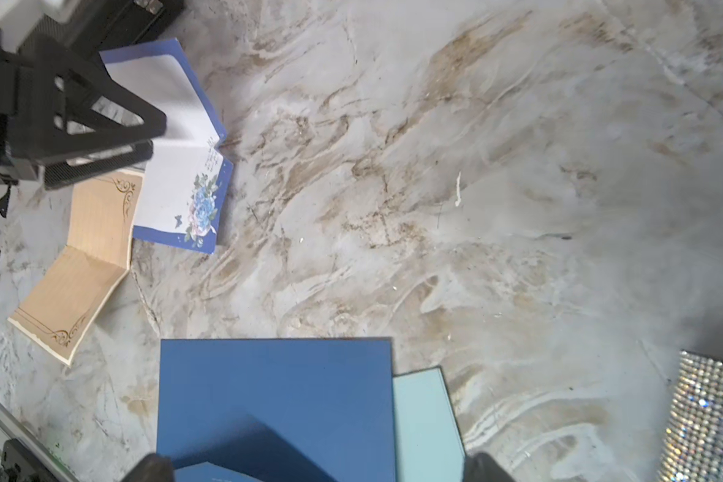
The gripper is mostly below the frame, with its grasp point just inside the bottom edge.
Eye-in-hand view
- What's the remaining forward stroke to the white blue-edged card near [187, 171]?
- 28.4 centimetres
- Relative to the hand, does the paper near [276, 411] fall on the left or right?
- left
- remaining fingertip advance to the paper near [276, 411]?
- 14.4 centimetres
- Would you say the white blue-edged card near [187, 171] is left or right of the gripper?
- left
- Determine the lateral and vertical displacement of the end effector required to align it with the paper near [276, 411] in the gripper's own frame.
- 3.1 centimetres to the left, 14.0 centimetres down
